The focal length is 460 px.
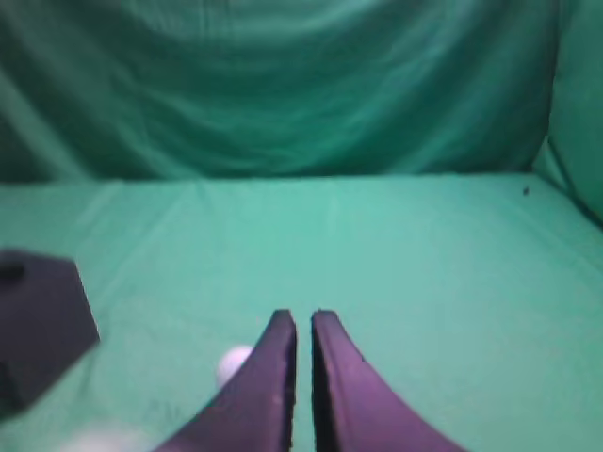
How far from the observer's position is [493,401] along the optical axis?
1.006ft

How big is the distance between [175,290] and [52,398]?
13.3cm

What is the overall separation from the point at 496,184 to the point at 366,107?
0.706ft

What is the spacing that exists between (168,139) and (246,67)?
17.2cm

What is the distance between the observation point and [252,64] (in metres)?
0.671

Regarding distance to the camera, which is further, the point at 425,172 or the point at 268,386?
the point at 425,172

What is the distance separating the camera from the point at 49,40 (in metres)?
0.674

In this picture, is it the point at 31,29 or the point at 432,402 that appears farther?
the point at 31,29

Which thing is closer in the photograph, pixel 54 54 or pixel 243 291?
pixel 243 291

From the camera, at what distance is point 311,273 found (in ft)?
1.462

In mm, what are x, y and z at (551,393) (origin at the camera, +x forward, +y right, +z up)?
(308, 164, -122)

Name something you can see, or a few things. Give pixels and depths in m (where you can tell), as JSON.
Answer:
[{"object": "cube", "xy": [42, 320], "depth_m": 0.367}, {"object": "round groove", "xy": [11, 271], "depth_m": 0.348}, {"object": "ball", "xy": [231, 363]}]

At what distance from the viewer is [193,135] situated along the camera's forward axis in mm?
725

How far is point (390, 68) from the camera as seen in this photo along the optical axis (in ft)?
2.155

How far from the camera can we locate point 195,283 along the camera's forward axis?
0.445 meters

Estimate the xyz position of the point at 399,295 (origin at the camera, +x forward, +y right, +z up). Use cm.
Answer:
(40.8, 8.5, -7.6)

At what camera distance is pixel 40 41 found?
676mm

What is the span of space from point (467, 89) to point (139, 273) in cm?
49.9
